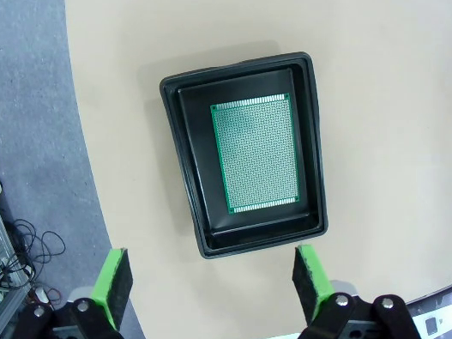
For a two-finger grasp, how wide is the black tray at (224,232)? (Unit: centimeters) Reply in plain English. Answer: The real width of the black tray at (224,232) is roughly 13.3 cm.
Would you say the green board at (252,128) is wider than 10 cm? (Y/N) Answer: N
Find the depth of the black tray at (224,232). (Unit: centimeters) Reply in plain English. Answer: Along the camera's viewing axis, the black tray at (224,232) is 33.6 cm out.
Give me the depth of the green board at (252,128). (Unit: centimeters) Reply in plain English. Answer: Looking through the camera, the green board at (252,128) is about 30.4 cm away.
